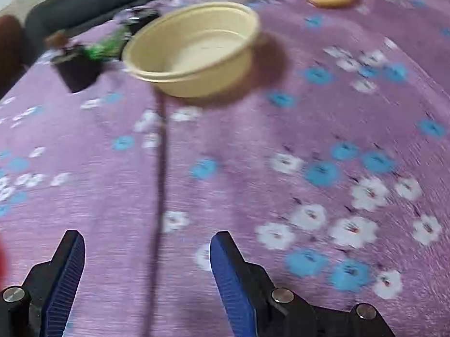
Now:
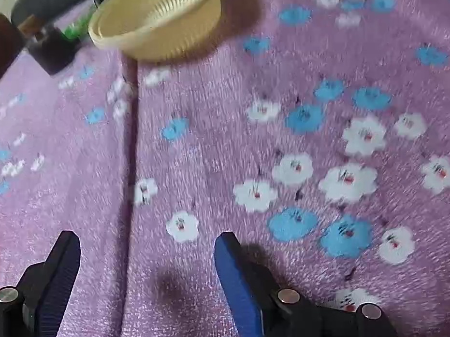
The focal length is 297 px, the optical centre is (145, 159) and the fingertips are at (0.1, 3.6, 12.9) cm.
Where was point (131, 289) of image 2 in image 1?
[159, 308]
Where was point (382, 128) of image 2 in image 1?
[384, 189]
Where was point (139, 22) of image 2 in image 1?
[174, 61]
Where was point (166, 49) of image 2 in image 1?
[197, 90]
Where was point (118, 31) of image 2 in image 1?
[154, 66]
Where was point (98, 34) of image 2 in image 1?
[134, 66]
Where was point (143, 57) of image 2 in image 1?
[174, 94]
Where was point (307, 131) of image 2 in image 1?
[322, 185]
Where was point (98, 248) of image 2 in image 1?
[127, 269]
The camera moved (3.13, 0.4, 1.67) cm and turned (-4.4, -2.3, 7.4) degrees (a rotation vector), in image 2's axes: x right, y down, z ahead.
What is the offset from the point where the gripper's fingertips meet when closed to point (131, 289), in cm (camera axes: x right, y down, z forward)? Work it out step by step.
In image 1: (159, 308)
Lens distortion: too large to triangulate
Depth ≈ 13.9 cm
Right of the camera ≈ -0.7 cm
Down from the camera ≈ 6.5 cm
From the fingertips = (right, down, depth) - fingertips = (-0.7, 6.5, 13.9) - (0.1, 3.6, 12.9) = (-0.8, 2.9, 1.0) cm
Would closing now pinch that exact spot? no
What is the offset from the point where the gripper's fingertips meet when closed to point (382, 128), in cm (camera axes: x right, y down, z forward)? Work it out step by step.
In image 1: (384, 189)
Lens distortion: too large to triangulate
Depth ≈ 11.3 cm
Right of the camera ≈ 11.8 cm
Down from the camera ≈ -1.6 cm
From the fingertips = (right, down, depth) - fingertips = (11.8, -1.6, 11.3) - (0.1, 3.6, 12.9) = (11.7, -5.2, -1.6) cm
Would closing now pinch that exact spot? no
